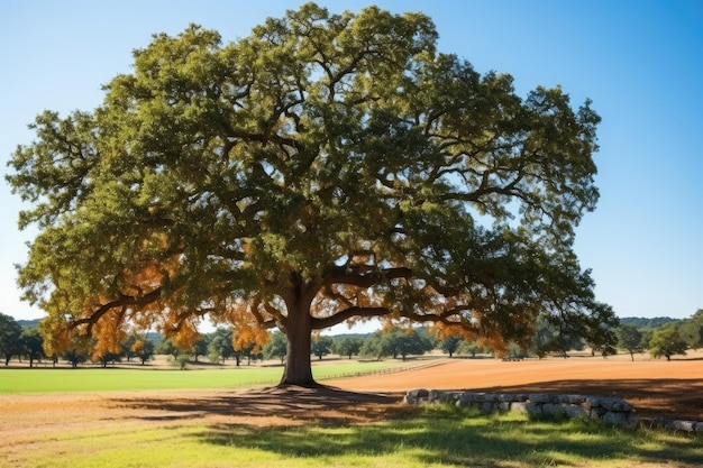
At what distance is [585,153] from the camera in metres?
27.0

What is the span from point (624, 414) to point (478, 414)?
13.4ft

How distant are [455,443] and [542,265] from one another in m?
15.0

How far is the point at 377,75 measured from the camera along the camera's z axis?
1112 inches

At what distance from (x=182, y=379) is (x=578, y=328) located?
52.9 m

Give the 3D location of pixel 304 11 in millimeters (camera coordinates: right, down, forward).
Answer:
(-2149, -10254, 26938)

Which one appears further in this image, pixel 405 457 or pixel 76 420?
pixel 76 420

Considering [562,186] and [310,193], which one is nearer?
[310,193]

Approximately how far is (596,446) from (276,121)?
70.5 ft

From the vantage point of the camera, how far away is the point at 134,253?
23.3 metres

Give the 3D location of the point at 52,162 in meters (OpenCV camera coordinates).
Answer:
(-13.95, -3.35, 27.22)

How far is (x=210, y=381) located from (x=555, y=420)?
5633 cm

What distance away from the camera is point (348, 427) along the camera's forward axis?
15.4 metres

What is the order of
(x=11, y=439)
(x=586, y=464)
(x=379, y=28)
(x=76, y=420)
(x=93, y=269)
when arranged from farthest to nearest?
(x=379, y=28) > (x=93, y=269) > (x=76, y=420) > (x=11, y=439) > (x=586, y=464)

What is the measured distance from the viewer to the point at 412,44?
2786 centimetres

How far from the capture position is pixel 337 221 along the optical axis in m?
22.3

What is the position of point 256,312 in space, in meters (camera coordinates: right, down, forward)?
(-5.21, 4.32, 32.09)

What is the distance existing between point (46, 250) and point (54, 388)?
29809mm

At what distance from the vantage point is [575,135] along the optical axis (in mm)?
26953

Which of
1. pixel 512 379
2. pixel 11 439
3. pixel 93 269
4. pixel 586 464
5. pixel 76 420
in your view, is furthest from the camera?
pixel 512 379

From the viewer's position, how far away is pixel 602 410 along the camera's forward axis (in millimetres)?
14367

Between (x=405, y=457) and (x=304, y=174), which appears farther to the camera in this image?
(x=304, y=174)

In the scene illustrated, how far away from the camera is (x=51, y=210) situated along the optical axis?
1048 inches
